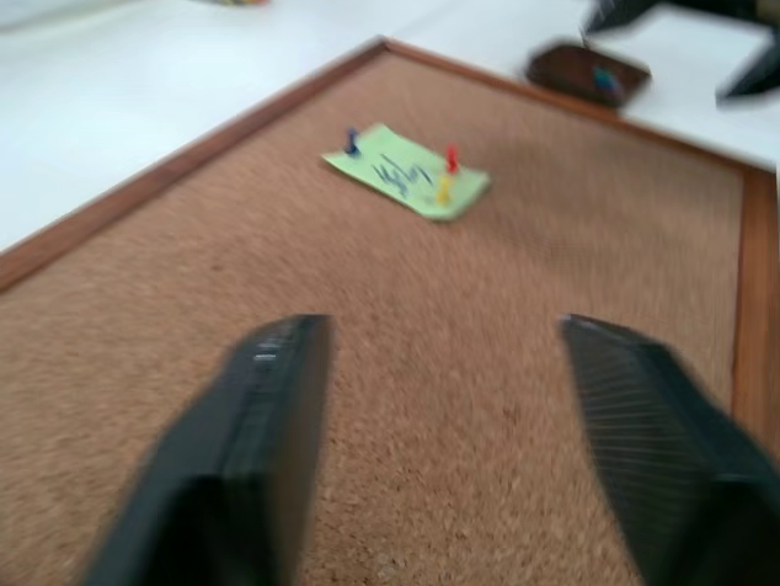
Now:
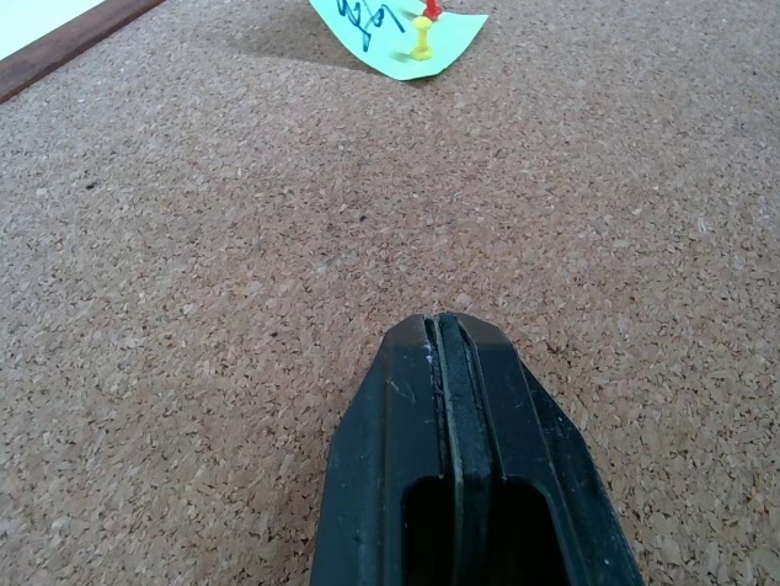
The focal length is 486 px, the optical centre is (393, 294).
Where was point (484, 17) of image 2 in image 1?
[487, 177]
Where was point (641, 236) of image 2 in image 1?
hidden
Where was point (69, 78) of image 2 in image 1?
[196, 184]
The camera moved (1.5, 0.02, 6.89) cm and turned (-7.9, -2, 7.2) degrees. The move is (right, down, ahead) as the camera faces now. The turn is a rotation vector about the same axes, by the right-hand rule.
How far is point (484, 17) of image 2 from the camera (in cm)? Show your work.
Match in image 1: (487, 177)
Lens distortion: small
With the camera's turn undone = (487, 177) rotated by (7.9, 2, -7.2) degrees = (489, 89)
Parallax in y = 89 - 17 = 72 px
Pixels from centre = 89 - 294 = -205 px
Depth = (focal length · move down - pixels from centre · move ahead) / parallax = (486 · 0.02 - (-205) · 6.89) / 72 = (9.72 - (-1412.45)) / 72 = 1422.17 / 72 = 19.8 cm
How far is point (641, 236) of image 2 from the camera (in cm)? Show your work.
Match in image 1: hidden, so can't triangulate
Depth by eye ≈ 12.6 cm
